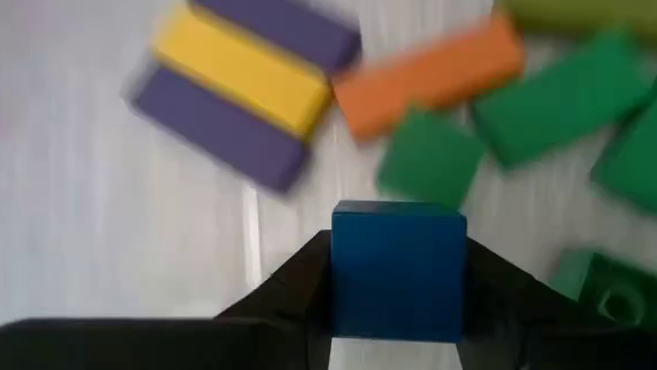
camera depth of the blue cube @ column 398, row 270: 8.1 cm
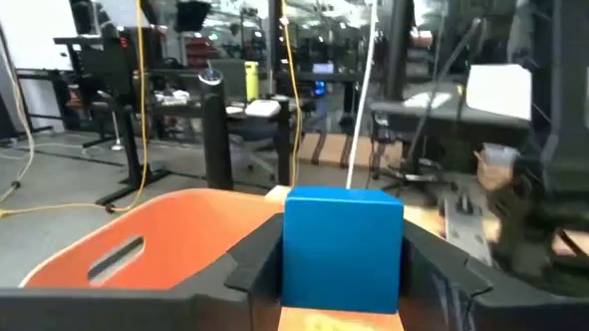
camera depth of the blue cube @ column 344, row 251: 8.4 cm
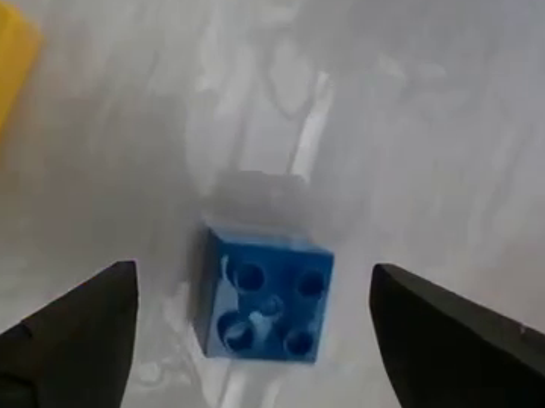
camera depth of the spot at column 9, row 248: 12.8 cm
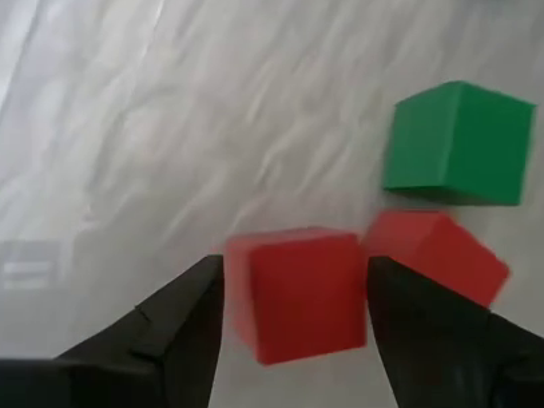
camera depth of the green cube @ column 460, row 141: 12.3 cm
